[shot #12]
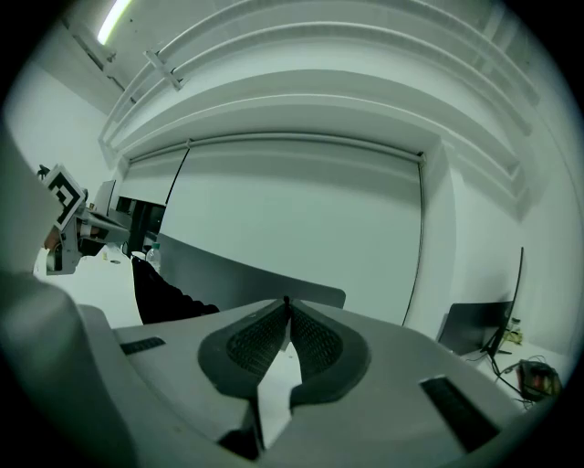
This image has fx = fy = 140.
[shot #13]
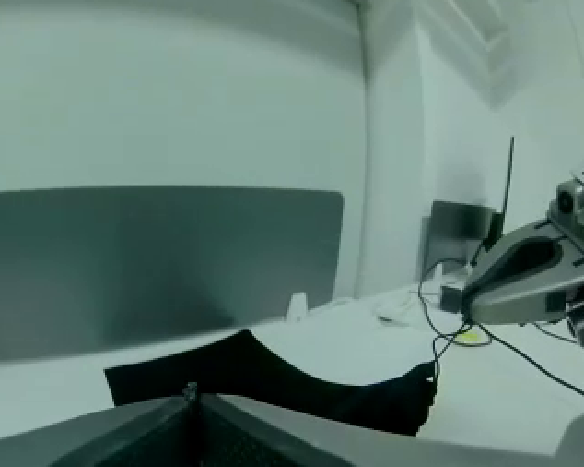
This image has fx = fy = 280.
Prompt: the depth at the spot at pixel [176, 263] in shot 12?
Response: Measured from the camera, the spot at pixel [176, 263] in shot 12 is 452 mm away.

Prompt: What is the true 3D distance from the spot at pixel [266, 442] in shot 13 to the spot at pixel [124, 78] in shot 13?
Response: The actual distance between the spot at pixel [266, 442] in shot 13 and the spot at pixel [124, 78] in shot 13 is close to 690 mm.

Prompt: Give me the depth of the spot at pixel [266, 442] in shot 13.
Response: From the lens, the spot at pixel [266, 442] in shot 13 is about 69 mm away.

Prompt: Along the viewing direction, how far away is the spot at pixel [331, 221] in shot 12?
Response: From the look of it, the spot at pixel [331, 221] in shot 12 is 644 mm from the camera.

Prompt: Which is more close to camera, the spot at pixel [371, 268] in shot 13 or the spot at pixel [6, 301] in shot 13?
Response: Comparing how far the spot at pixel [371, 268] in shot 13 and the spot at pixel [6, 301] in shot 13 are from the camera, the nearer is the spot at pixel [6, 301] in shot 13.

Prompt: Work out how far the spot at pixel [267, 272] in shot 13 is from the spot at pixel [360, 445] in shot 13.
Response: The distance from the spot at pixel [267, 272] in shot 13 to the spot at pixel [360, 445] in shot 13 is 426 mm.

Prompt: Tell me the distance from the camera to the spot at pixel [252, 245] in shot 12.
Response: From where the picture was taken, the spot at pixel [252, 245] in shot 12 is about 690 mm away.

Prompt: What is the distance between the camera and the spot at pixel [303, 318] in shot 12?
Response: The z-distance from the camera to the spot at pixel [303, 318] in shot 12 is 88 mm.

